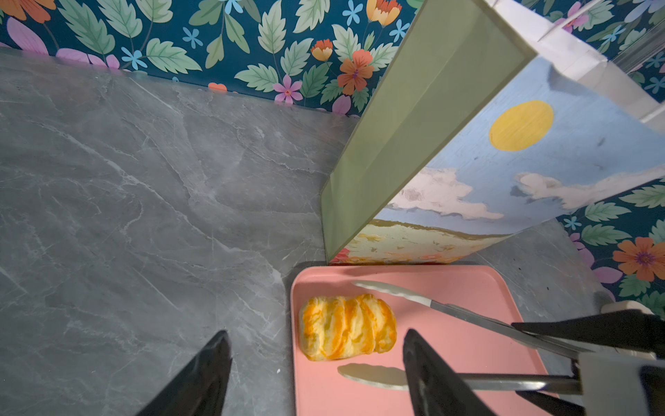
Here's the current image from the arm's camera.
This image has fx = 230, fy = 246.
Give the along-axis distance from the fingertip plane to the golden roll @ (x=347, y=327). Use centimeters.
10.6cm

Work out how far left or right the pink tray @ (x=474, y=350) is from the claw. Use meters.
0.225m to the right

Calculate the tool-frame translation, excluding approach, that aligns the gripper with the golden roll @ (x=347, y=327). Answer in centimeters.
3.2cm to the right, 12.6cm down

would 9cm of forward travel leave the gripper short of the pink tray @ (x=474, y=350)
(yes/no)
Yes

